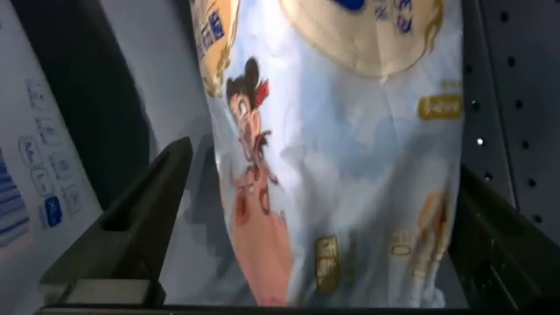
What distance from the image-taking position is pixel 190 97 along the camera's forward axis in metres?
0.167

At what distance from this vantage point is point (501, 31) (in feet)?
0.572

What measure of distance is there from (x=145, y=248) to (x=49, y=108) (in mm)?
71

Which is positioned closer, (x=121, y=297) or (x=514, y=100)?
(x=121, y=297)

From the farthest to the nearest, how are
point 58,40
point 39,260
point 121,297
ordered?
1. point 58,40
2. point 39,260
3. point 121,297

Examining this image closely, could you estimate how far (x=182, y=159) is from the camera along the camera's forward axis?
117mm

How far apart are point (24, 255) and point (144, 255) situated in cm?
3.0

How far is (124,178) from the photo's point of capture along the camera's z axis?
159 millimetres

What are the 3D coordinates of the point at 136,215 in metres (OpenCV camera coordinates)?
(-0.043, 0.017, 0.087)

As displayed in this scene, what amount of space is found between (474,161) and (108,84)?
24.5cm

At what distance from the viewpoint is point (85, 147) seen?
0.152 meters

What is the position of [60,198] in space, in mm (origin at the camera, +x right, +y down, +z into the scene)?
(-75, 14, 100)

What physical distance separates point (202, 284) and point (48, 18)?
164 mm

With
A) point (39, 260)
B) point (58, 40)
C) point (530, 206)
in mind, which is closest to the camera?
point (39, 260)

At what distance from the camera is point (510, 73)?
0.178m

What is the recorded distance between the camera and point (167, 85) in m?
0.163

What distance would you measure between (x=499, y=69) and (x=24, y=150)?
241 mm

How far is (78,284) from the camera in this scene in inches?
2.51

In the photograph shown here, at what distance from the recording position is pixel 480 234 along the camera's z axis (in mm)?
82

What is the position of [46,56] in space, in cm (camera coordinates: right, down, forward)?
(-11.4, -5.0, 14.4)

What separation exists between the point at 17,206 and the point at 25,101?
0.130 feet

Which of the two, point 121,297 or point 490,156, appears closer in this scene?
point 121,297
